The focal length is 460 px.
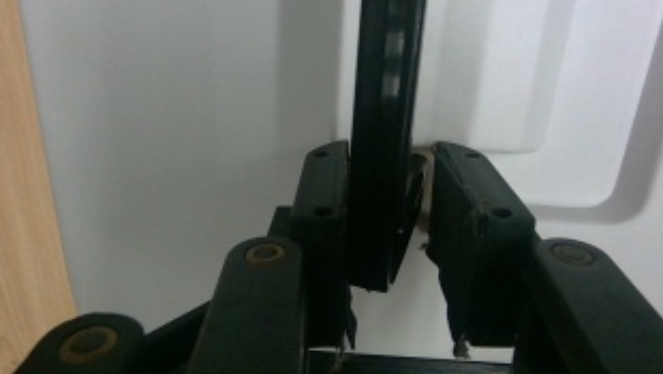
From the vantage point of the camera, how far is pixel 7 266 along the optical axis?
11.56 inches

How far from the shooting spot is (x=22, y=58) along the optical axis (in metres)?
0.24

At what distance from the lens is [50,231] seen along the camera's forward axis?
0.28 metres

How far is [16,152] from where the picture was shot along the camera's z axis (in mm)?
263

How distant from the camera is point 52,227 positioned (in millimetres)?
279

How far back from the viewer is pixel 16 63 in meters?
0.24

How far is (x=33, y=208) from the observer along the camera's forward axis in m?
0.28
